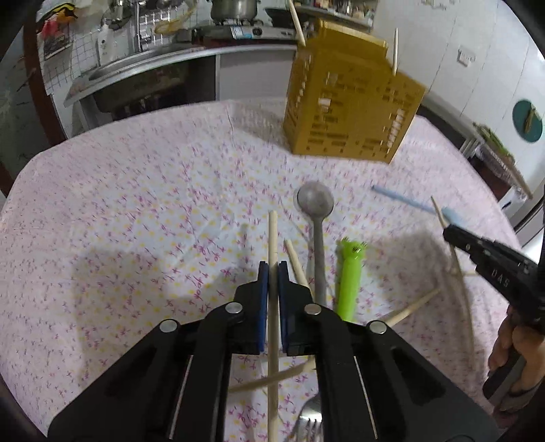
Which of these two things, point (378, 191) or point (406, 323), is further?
point (378, 191)

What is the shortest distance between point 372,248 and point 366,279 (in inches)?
1.31

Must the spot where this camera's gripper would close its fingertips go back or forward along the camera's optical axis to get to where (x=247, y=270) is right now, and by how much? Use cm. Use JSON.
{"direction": "forward", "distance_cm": 2.1}

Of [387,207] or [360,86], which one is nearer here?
[360,86]

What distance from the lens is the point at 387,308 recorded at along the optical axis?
0.472ft

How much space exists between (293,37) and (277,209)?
3.860 feet

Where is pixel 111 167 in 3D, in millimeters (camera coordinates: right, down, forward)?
(-194, -60, 195)

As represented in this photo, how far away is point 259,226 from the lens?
175mm

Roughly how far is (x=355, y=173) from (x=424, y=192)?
11.6 centimetres

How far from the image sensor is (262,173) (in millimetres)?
215

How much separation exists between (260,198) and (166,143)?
0.145 m

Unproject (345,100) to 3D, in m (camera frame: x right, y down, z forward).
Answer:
(0.076, -0.121, 0.185)

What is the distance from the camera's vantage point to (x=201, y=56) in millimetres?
594

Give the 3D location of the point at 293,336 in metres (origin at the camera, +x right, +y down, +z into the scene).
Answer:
(0.007, 0.041, 0.064)

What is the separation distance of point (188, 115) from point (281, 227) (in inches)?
9.05

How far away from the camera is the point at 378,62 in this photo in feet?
0.664

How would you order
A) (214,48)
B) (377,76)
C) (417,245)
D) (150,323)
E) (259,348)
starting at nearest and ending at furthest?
(259,348) < (150,323) < (377,76) < (417,245) < (214,48)

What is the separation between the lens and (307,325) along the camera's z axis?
0.069 meters

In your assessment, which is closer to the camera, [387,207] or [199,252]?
[199,252]

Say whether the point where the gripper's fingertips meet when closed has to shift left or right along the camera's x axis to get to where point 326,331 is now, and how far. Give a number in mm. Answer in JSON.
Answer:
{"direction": "right", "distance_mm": 19}

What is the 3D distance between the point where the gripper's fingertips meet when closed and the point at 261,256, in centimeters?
3.1

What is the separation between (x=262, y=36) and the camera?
0.727 metres

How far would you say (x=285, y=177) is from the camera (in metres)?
0.215

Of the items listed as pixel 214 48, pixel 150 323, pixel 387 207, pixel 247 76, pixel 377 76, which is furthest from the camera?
pixel 247 76

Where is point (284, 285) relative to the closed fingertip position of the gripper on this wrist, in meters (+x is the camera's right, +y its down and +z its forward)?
(0.006, -0.003, -0.037)

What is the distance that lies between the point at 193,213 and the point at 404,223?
0.709ft

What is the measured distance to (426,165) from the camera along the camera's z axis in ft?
0.933
